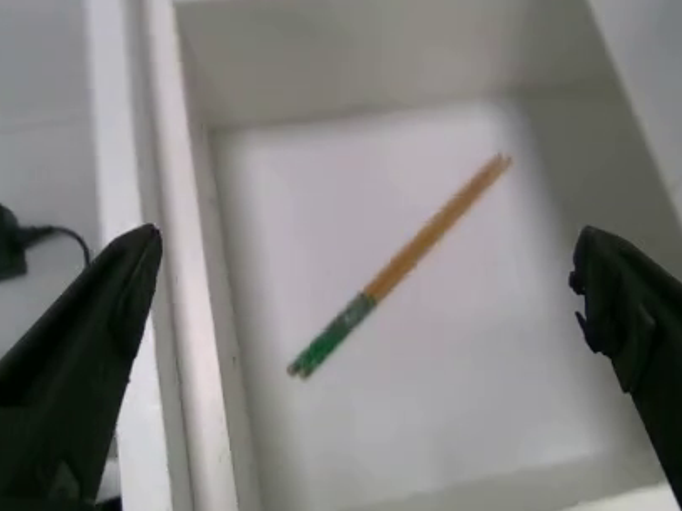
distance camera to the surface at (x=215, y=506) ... 0.22 m
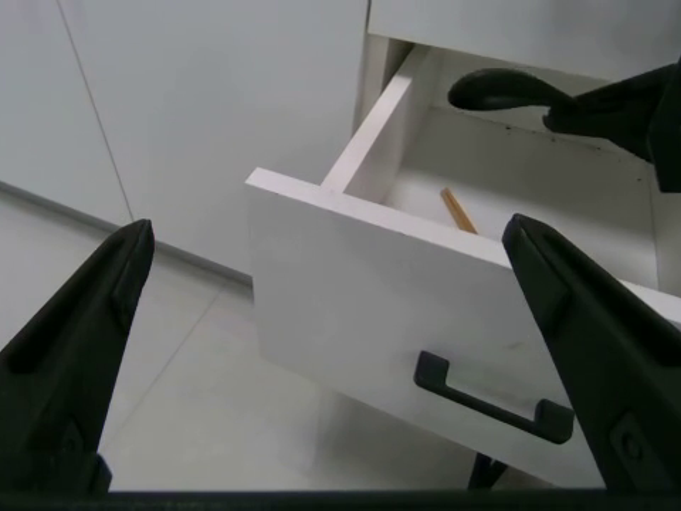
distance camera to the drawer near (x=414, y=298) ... 0.30 m
